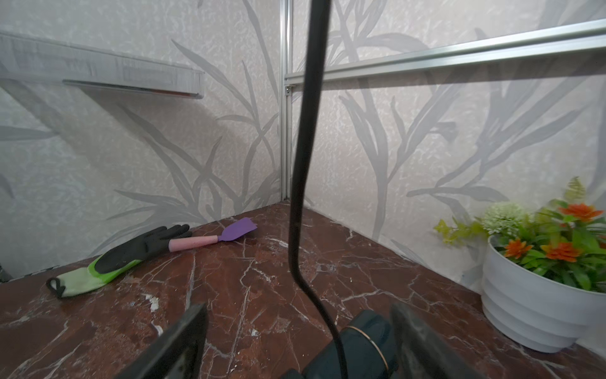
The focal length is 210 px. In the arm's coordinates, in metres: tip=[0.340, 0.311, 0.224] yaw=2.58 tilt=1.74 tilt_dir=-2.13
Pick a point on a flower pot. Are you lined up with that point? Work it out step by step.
Flower pot: pixel (541, 312)
Where the gripper would land if it went straight down: below the picture
Error right in the picture ≈ 0.318 m
Error up in the picture ≈ 0.144 m
Picture right, in the arm's axes = (cos(yaw), sin(yaw)) = (cos(2.58), sin(2.58)) = (-0.846, 0.533)
Picture up, in the arm's axes = (-sin(yaw), cos(yaw)) = (-0.533, -0.846)
Move = error right × picture right + error up × picture up = 0.318 × (-0.846, 0.533) + 0.144 × (-0.533, -0.846) = (-0.346, 0.048) m
Goal = tip + move = (0.340, 0.311) + (-0.346, 0.048) = (-0.006, 0.359) m
Length of the move = √((-0.346)² + 0.048²) = 0.349 m
Lined up (within 0.02 m)? 0.349 ≥ 0.02, so no
